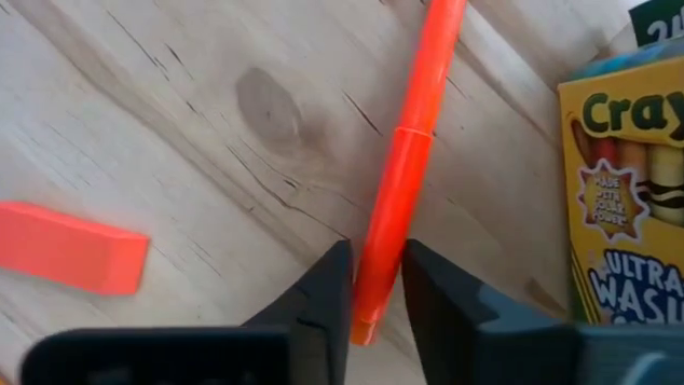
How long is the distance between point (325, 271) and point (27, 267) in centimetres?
9.8

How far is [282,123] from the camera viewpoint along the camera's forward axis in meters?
0.107

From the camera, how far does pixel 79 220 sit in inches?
4.45

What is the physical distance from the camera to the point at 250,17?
102mm

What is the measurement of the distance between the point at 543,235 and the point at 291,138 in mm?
85

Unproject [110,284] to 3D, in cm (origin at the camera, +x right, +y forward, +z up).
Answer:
(-7.3, 11.0, -2.9)

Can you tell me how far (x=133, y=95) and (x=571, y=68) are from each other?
5.18 inches

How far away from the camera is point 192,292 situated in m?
0.117

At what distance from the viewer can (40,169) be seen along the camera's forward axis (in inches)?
4.41

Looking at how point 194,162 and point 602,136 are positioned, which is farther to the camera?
point 194,162

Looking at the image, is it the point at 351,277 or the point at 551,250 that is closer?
the point at 351,277

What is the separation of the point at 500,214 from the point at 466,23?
0.058m

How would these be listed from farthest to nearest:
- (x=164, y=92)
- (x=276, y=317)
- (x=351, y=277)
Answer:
(x=164, y=92), (x=351, y=277), (x=276, y=317)

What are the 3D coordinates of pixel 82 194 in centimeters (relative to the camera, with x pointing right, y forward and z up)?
(-8.3, 11.3, -0.1)

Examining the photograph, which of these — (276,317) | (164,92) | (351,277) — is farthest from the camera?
(164,92)

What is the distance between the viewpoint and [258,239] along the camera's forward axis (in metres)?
0.113

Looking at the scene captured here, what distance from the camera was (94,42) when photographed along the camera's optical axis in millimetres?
105

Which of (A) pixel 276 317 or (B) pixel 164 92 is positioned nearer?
(A) pixel 276 317

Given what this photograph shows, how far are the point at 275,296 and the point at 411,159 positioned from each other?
63 mm

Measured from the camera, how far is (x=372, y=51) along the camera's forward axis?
0.338ft

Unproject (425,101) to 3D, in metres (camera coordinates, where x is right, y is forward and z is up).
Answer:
(0.023, 0.096, 0.025)

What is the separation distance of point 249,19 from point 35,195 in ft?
0.291

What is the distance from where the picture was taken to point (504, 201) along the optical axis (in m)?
0.109
